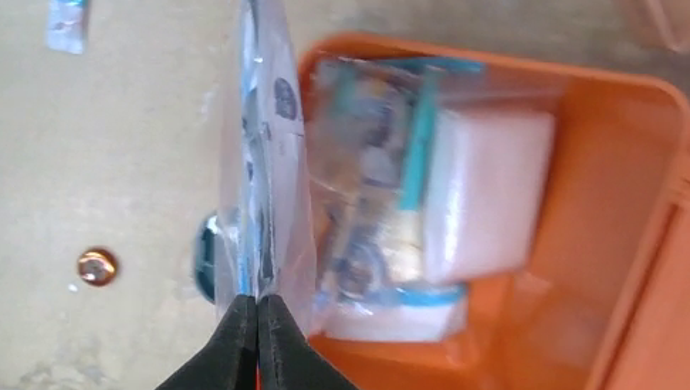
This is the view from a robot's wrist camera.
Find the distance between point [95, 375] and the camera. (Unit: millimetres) 424 millimetres.
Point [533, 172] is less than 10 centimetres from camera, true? No
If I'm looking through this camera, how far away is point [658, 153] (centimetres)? Approximately 27.4 centimetres.
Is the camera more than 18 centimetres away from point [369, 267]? Yes
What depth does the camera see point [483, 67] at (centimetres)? Roughly 35.2 centimetres from the viewpoint.
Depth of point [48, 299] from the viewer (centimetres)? About 40.6 centimetres.
